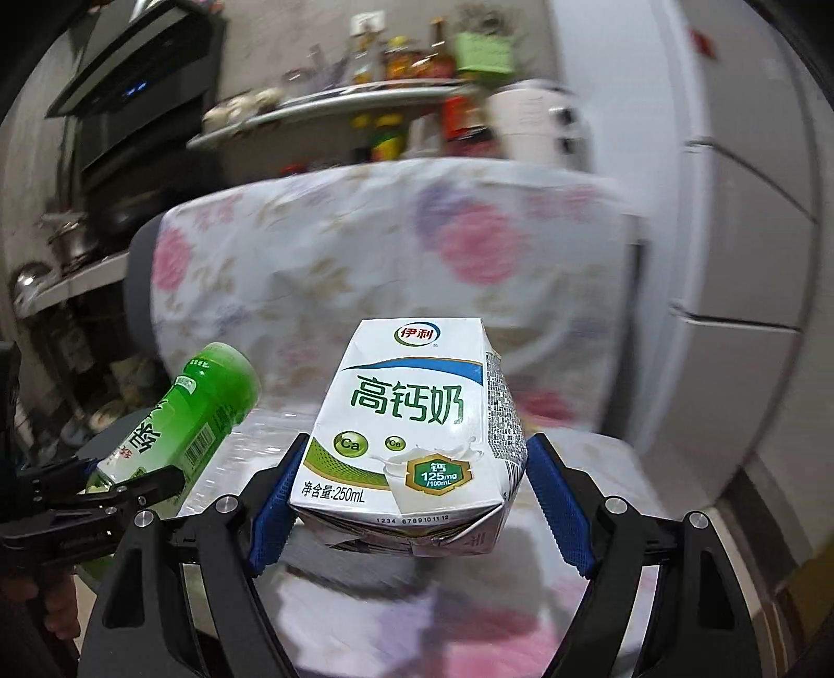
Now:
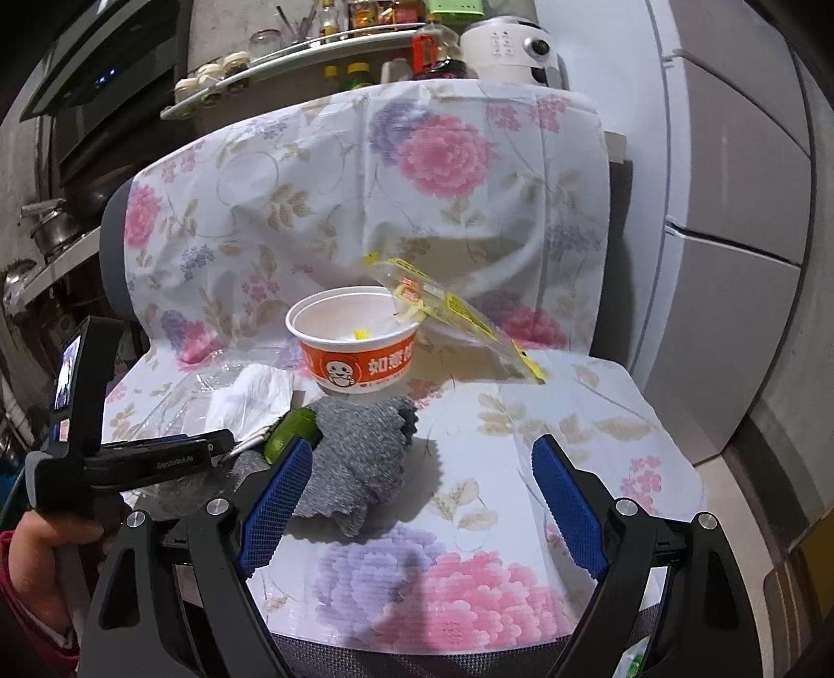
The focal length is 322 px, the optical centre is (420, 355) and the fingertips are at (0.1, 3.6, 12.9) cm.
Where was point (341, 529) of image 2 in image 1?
[381, 590]
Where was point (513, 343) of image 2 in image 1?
[529, 419]
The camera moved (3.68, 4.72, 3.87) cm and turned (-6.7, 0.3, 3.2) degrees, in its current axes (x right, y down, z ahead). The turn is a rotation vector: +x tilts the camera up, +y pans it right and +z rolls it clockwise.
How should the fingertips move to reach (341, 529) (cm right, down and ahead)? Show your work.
Match in image 1: (381, 590)
Lens distortion: too large to triangulate
Estimated depth ≈ 18.3 cm
Right of the camera ≈ -5.1 cm
Down from the camera ≈ 11.3 cm
From the fingertips = (right, down, depth) − fingertips = (-5.1, 11.3, 18.3) − (0.1, 3.6, 12.9) = (-5.2, 7.7, 5.4) cm
Between the fingers? no
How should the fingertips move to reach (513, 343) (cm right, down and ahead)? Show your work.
Match in image 1: (529, 419)
Lens distortion: too large to triangulate
Estimated depth ≈ 36.2 cm
Right of the camera ≈ 10.8 cm
Down from the camera ≈ -1.4 cm
From the fingertips = (right, down, depth) − fingertips = (10.8, -1.4, 36.2) − (0.1, 3.6, 12.9) = (10.7, -5.0, 23.3) cm
Between the fingers? no
